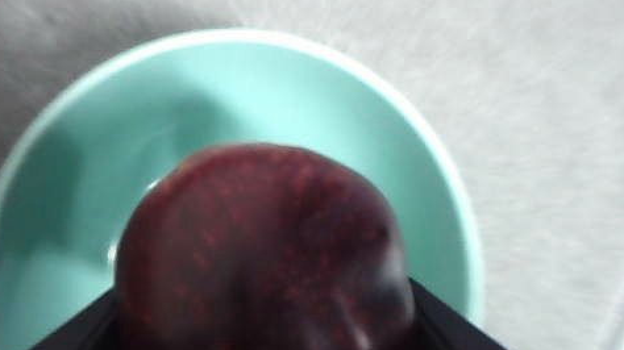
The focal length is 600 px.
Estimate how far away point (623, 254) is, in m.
0.23
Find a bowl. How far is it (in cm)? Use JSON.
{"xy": [184, 92], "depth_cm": 17.3}
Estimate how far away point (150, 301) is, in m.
0.10
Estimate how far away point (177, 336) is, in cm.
9.6
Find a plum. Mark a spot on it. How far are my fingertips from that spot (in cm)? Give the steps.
Where the fingertips would meet: at (271, 299), depth ≈ 12.3 cm
Plum: at (266, 307), depth ≈ 9.4 cm
Ahead = object depth - fingertip depth = 9.4 - 12.3 = -2.9 cm
Right of the fingertips ≈ -0.1 cm
Down from the fingertips ≈ -0.6 cm
Straight-line distance = √(ahead² + right² + down²) = √((-2.9)² + (-0.1)² + (-0.6)²) = 3.0 cm
